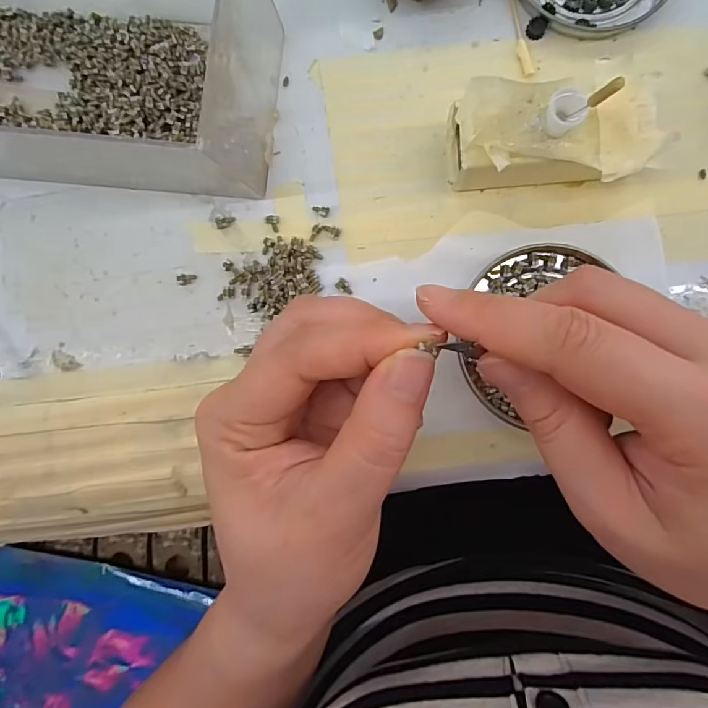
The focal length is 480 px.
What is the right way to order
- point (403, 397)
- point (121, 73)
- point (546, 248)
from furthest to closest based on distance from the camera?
point (121, 73), point (546, 248), point (403, 397)

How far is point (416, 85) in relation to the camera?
21.2cm

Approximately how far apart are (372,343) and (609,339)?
63mm

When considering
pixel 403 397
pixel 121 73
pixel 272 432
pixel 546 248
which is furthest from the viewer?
pixel 121 73

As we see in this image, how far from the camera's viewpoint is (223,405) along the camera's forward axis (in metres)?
0.161

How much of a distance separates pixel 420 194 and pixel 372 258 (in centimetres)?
3.8

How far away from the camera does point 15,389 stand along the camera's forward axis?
24.6 centimetres

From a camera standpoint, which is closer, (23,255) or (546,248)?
(546,248)

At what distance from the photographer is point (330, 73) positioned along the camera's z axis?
216mm

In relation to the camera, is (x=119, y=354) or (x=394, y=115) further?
(x=119, y=354)

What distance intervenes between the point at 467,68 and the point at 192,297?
168mm

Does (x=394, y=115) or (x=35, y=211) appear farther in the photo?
(x=35, y=211)

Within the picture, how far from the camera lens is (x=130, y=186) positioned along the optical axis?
23.2cm

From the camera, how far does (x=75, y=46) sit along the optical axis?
0.735 feet

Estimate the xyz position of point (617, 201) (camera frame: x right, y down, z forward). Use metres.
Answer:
(0.120, -0.070, 0.202)

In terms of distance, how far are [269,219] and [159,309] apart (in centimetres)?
6.6

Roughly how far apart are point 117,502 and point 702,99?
323 millimetres

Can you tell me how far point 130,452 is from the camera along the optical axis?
23.4 centimetres

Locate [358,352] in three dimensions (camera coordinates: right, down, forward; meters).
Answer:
(0.002, -0.002, 0.142)

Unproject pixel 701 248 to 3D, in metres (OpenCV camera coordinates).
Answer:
(0.158, -0.049, 0.201)

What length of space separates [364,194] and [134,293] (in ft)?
0.385

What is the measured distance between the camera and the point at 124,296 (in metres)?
0.238

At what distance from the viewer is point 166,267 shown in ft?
0.769
